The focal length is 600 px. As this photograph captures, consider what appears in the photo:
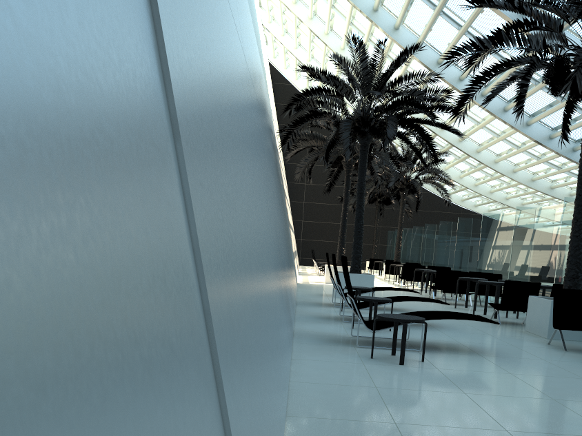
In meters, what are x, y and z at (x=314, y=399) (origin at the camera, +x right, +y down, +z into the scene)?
(0.19, 1.47, 4.73)

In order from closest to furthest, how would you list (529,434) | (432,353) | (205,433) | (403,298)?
(205,433), (529,434), (432,353), (403,298)

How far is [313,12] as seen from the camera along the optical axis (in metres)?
28.6

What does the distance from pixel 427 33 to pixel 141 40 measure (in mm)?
20704

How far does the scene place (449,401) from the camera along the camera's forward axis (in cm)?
495

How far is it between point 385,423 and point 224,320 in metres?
2.61

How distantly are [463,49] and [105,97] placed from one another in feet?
33.4

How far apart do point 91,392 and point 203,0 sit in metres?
2.67

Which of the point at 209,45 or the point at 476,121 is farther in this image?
the point at 476,121

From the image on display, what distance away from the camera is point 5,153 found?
2.29ft

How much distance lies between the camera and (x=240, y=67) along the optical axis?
18.3 ft

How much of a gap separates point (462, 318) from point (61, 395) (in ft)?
24.1

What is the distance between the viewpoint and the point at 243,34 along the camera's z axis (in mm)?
7521

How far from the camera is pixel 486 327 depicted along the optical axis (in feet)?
35.6

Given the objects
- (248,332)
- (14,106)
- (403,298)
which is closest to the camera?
(14,106)

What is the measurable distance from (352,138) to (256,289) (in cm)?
1272

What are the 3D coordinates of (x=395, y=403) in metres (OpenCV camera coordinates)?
(0.86, 1.52, 4.78)

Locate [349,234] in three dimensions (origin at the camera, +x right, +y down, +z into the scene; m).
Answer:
(3.91, 1.13, 40.74)

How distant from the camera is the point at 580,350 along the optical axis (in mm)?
8591

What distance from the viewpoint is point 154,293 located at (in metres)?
1.23

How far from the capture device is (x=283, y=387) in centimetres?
438

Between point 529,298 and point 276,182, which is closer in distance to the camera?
point 529,298

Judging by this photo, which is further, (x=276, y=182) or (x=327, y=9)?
(x=327, y=9)
